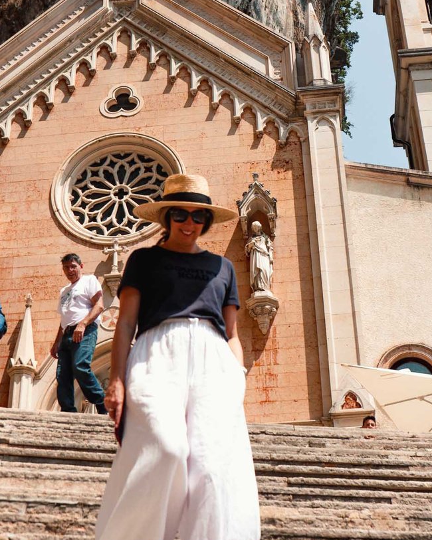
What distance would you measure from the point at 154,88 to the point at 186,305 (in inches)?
497

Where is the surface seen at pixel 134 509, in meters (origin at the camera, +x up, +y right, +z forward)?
(-1.04, -0.35, 3.98)

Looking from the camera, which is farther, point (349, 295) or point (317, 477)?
point (349, 295)

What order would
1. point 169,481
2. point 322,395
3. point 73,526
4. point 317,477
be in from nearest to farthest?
point 169,481
point 73,526
point 317,477
point 322,395

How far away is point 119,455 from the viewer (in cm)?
423

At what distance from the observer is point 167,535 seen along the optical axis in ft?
13.5

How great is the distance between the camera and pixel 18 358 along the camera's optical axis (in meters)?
14.0

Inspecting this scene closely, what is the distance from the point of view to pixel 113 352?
455 centimetres

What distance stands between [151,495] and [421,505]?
268cm

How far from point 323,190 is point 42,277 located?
16.2 feet

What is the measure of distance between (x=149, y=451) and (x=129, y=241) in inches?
442

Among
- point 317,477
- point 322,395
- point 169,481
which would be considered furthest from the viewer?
point 322,395

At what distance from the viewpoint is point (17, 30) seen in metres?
18.6

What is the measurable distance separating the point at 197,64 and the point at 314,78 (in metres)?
2.19

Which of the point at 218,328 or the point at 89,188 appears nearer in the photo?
the point at 218,328

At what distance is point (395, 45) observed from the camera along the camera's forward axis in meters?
26.3

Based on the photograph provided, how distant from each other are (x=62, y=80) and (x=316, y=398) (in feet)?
25.5

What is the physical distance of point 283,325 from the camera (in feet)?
46.8

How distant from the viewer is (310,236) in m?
15.0

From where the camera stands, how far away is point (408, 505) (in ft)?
19.6

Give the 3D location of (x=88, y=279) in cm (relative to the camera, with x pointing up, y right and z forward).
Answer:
(-11, -141, 1007)

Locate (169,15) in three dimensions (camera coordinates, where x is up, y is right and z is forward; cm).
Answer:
(501, -92, 1764)
